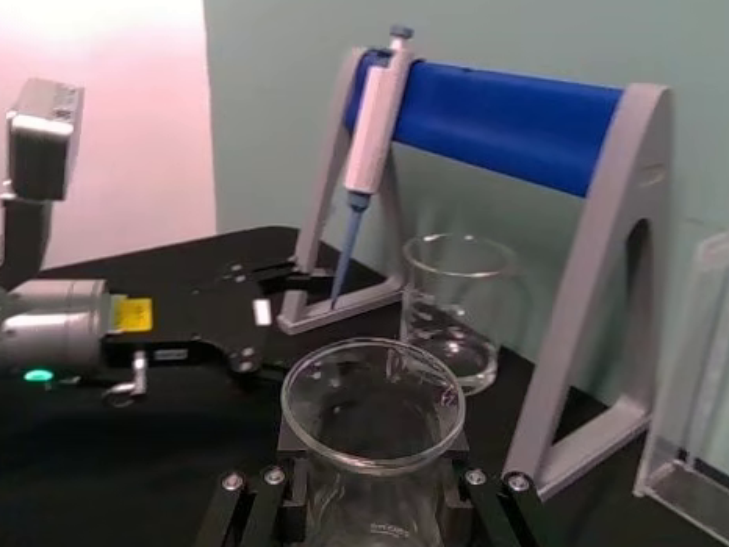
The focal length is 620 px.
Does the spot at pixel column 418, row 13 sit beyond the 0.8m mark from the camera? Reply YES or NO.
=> NO.
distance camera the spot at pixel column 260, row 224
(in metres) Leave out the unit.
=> 0.996
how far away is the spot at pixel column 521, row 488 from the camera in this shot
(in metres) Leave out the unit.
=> 0.151
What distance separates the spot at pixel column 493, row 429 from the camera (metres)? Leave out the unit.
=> 0.493
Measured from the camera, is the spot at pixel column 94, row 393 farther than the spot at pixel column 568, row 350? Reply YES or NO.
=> YES.
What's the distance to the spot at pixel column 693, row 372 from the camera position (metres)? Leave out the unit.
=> 0.413
